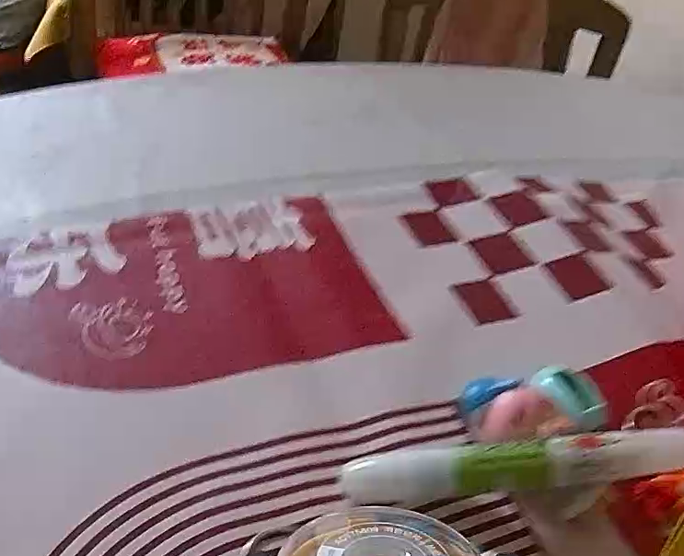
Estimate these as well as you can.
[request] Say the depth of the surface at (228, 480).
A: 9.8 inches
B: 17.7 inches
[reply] A
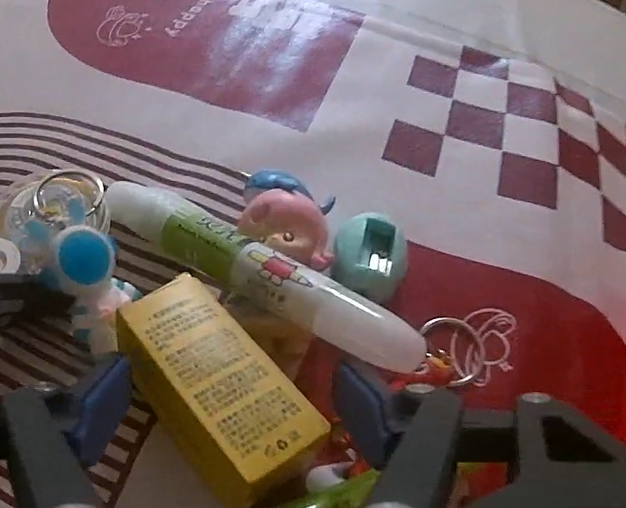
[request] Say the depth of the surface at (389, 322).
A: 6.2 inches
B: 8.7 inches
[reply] A
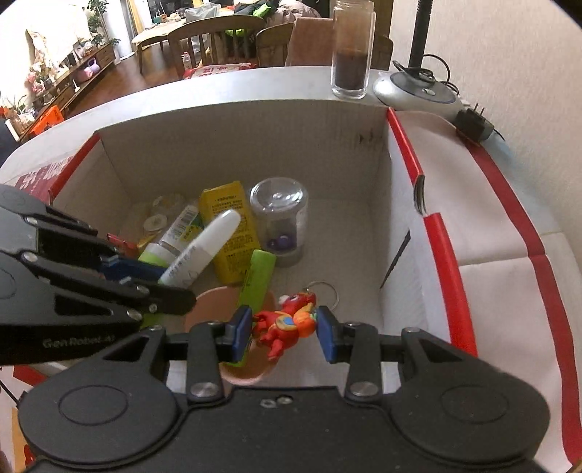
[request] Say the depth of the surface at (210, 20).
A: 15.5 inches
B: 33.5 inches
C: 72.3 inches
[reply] B
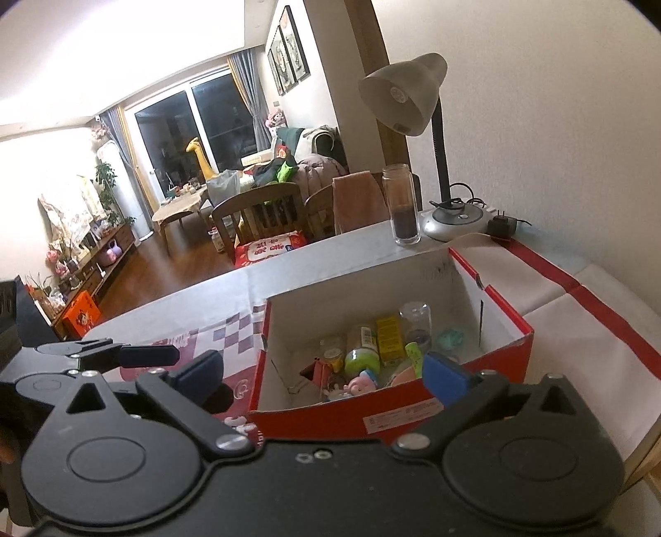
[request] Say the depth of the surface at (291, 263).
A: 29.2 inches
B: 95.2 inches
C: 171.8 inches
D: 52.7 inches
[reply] A
